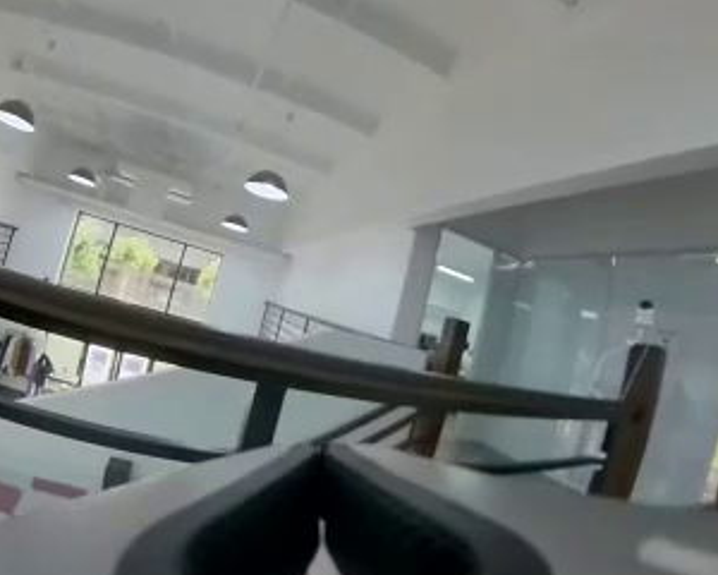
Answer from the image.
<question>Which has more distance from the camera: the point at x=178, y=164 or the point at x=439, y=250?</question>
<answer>the point at x=178, y=164</answer>
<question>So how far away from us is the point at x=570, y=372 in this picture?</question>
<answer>12.1 feet</answer>
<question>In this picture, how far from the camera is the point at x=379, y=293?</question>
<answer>12.8 feet</answer>
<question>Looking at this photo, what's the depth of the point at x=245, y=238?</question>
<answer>18.0 feet</answer>
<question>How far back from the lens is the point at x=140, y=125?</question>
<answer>13.8 feet</answer>
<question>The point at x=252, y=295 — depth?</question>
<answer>17.1 feet</answer>
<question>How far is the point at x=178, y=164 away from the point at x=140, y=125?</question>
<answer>2.8 feet</answer>
